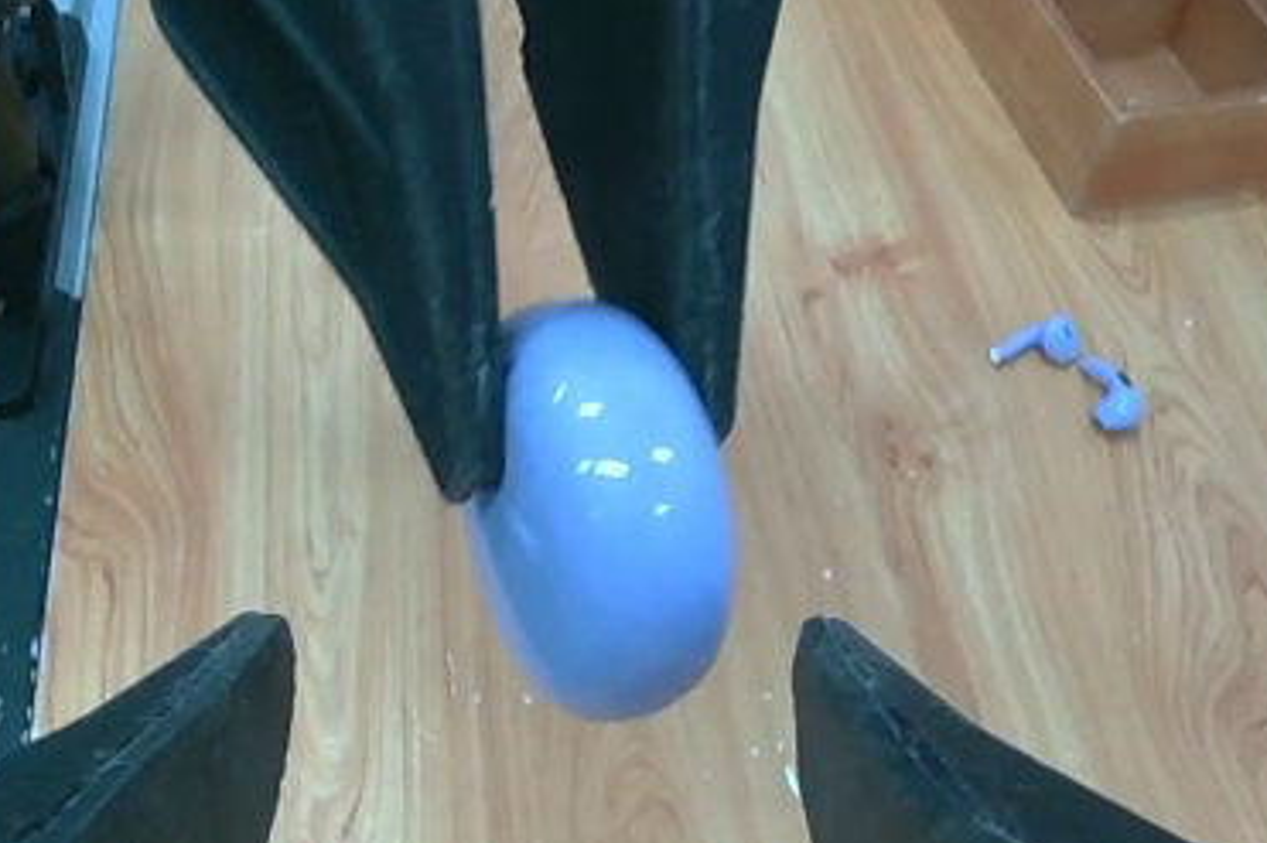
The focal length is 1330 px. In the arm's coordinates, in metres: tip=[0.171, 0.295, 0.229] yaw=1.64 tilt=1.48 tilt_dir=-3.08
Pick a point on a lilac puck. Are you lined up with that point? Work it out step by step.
Lilac puck: at (602, 544)
Going straight down, the gripper lands at: (540, 650)
Error right in the picture ≈ 0.005 m
Error up in the picture ≈ 0.004 m
Picture right, in the arm's axes = (cos(yaw), sin(yaw)) = (cos(1.64), sin(1.64)) = (-0.069, 0.998)
Picture up, in the arm's axes = (-sin(yaw), cos(yaw)) = (-0.998, -0.069)
Move = error right × picture right + error up × picture up = 0.005 × (-0.069, 0.998) + 0.004 × (-0.998, -0.069) = (-0.004, 0.005) m
Goal = tip + move = (0.171, 0.295) + (-0.004, 0.005) = (0.167, 0.300) m
Length of the move = √((-0.004)² + 0.005²) = 0.006 m
Lined up (within 0.02 m)? 0.006 < 0.02, so yes
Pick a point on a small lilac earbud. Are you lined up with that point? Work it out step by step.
Small lilac earbud: at (1060, 346)
Going straight down, the gripper lands at: (540, 650)
Error right in the picture ≈ 0.188 m
Error up in the picture ≈ 0.237 m
Picture right, in the arm's axes = (cos(yaw), sin(yaw)) = (cos(1.64), sin(1.64)) = (-0.069, 0.998)
Picture up, in the arm's axes = (-sin(yaw), cos(yaw)) = (-0.998, -0.069)
Move = error right × picture right + error up × picture up = 0.188 × (-0.069, 0.998) + 0.237 × (-0.998, -0.069) = (-0.249, 0.171) m
Goal = tip + move = (0.171, 0.295) + (-0.249, 0.171) = (-0.078, 0.466) m
Length of the move = √((-0.249)² + 0.171²) = 0.302 m
Lined up (within 0.02 m)? 0.302 ≥ 0.02, so no
